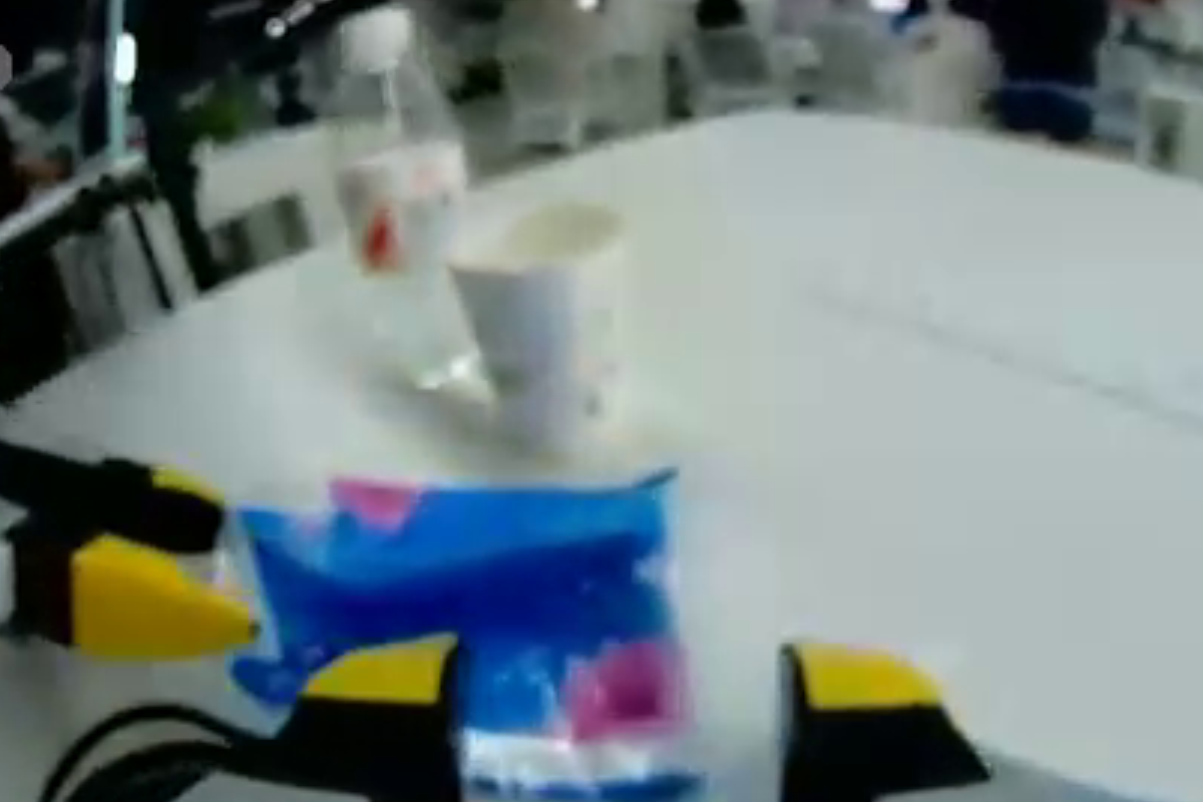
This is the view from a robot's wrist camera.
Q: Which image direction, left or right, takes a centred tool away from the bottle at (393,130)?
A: Right.
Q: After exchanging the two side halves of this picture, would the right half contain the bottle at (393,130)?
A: Yes.
